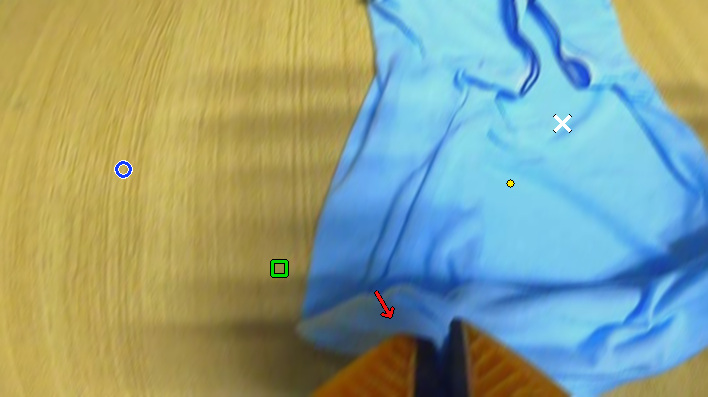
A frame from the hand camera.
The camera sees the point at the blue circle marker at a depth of 10.8 inches.
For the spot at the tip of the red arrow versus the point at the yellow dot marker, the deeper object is the point at the yellow dot marker.
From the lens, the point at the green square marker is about 9.8 inches away.
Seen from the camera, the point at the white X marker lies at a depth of 11.1 inches.
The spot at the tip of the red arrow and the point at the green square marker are 3.9 inches apart.
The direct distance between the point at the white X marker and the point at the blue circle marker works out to 12.7 inches.
